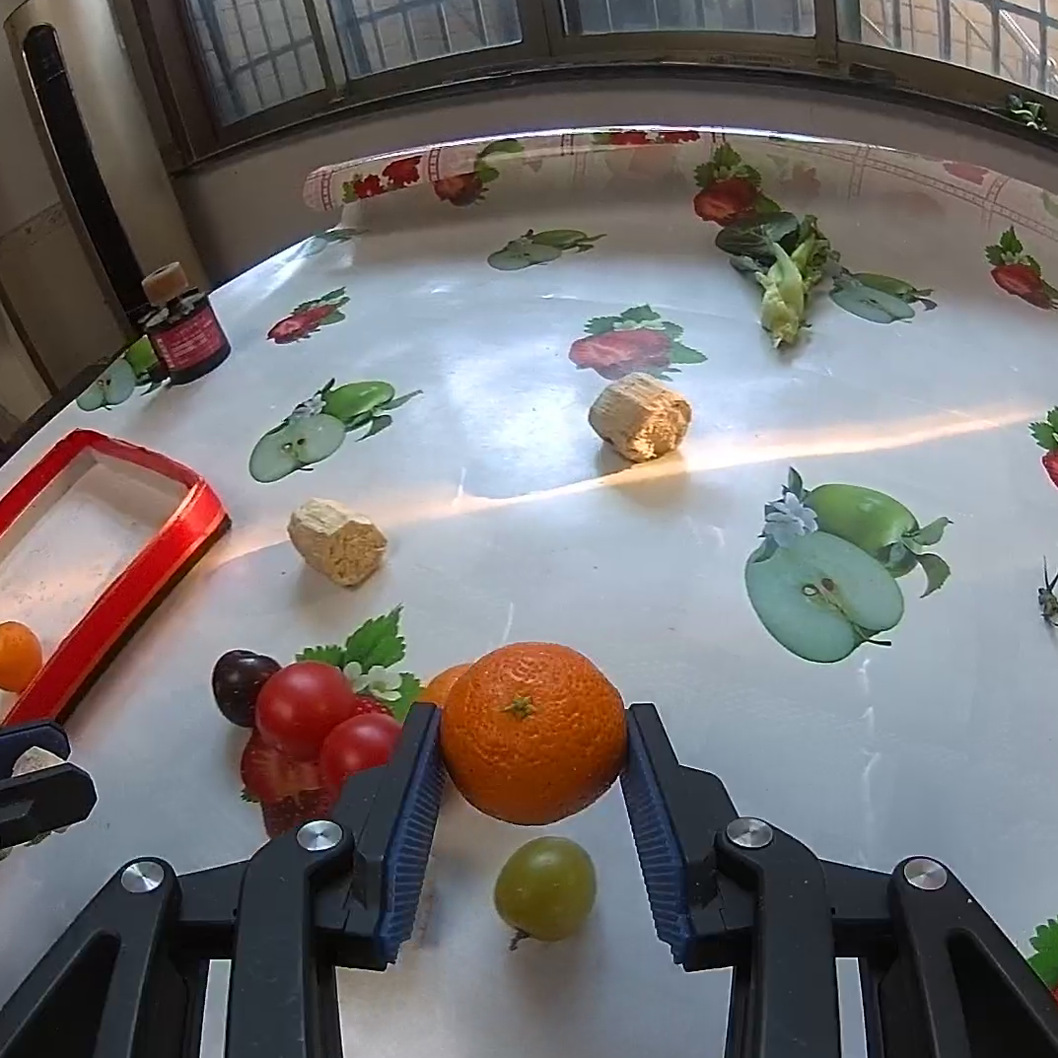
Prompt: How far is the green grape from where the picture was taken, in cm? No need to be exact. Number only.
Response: 13

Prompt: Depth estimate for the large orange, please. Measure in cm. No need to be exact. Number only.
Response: 10

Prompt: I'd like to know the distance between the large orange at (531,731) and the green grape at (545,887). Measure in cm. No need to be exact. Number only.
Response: 6

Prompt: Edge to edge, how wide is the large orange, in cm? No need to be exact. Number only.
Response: 4

